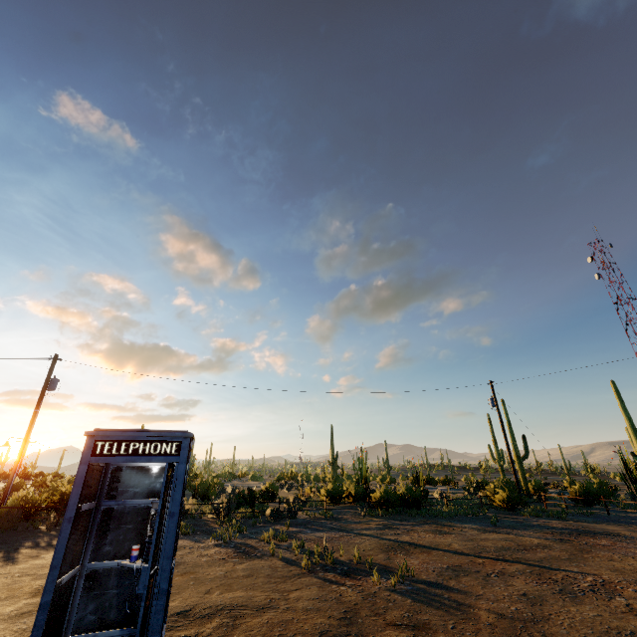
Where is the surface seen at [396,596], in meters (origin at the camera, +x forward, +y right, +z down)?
(6.49, 1.59, 5.67)

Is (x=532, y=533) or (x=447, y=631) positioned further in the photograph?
(x=532, y=533)

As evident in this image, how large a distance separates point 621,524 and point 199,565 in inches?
784

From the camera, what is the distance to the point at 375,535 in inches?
500

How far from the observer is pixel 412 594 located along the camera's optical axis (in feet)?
21.6

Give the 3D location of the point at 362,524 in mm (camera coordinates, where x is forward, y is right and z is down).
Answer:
(15758, 2191, 10169)

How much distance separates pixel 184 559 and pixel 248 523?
24.8 ft

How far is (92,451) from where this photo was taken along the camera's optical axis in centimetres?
319

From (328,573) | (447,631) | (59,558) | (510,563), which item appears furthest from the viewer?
(510,563)

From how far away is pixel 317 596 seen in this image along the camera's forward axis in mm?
6570

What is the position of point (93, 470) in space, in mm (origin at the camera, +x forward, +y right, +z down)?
(3504, -2480, 1670)

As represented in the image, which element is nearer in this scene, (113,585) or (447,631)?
(113,585)

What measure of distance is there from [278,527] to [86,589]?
13287mm

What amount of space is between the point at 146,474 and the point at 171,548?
4.15ft

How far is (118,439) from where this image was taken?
10.8 feet

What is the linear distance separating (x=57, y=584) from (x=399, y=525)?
1585 centimetres

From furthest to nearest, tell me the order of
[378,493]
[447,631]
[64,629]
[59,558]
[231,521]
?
[378,493] > [231,521] > [447,631] > [64,629] > [59,558]

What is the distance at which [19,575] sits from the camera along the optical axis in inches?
311

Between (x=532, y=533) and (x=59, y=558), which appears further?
(x=532, y=533)

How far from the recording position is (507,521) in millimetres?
16562

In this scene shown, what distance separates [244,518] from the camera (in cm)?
1759

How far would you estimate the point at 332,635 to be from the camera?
4.97 metres

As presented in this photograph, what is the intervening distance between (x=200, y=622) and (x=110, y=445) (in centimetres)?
457
